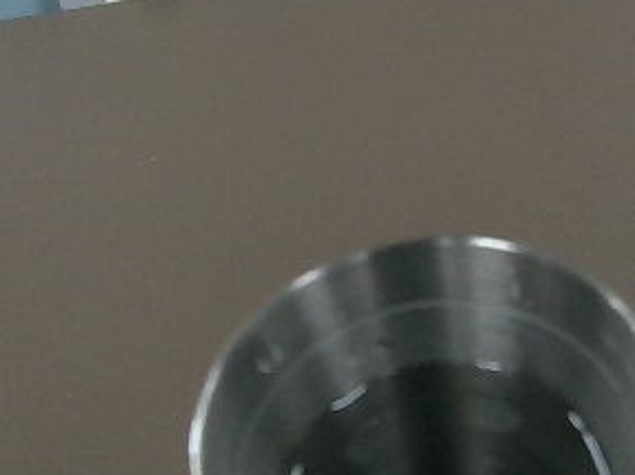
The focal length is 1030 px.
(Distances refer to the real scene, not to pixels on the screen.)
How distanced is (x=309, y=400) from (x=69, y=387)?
0.167 m

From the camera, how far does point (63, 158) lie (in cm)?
35.6

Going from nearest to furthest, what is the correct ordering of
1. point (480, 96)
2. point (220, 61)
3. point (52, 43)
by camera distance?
point (480, 96)
point (220, 61)
point (52, 43)

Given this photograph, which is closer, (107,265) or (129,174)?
(107,265)

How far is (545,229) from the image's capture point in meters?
0.287

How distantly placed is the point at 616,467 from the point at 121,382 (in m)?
0.178

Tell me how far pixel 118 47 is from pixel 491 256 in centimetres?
31.3

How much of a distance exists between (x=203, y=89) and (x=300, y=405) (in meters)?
0.263

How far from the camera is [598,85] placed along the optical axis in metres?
0.333

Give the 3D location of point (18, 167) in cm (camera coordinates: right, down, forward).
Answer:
(-9.9, -2.4, 35.7)

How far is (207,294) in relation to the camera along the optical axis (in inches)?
11.56

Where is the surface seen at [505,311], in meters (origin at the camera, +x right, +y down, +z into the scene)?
(0.022, 0.009, 0.121)

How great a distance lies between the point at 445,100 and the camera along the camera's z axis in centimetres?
34.2

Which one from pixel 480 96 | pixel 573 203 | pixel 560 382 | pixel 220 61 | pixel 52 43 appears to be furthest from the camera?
pixel 52 43

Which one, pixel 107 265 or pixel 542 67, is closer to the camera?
pixel 107 265

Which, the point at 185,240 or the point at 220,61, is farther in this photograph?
the point at 220,61

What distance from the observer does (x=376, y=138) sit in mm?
333

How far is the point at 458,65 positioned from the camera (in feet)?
1.169

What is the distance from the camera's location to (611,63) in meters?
0.340

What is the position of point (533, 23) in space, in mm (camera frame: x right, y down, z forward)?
(79, -78, 367)

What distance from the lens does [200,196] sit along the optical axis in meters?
0.327

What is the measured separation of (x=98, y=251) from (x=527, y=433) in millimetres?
209

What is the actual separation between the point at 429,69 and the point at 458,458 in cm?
24.2
